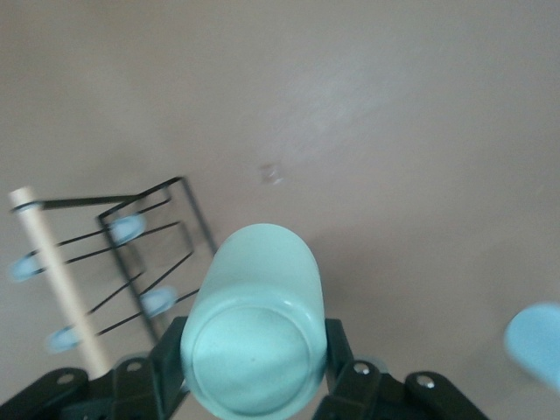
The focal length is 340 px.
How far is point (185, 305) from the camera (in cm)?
44.6
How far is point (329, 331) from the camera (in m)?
0.14
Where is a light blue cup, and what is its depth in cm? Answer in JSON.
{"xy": [254, 340], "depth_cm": 12.2}
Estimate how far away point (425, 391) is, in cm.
9.9
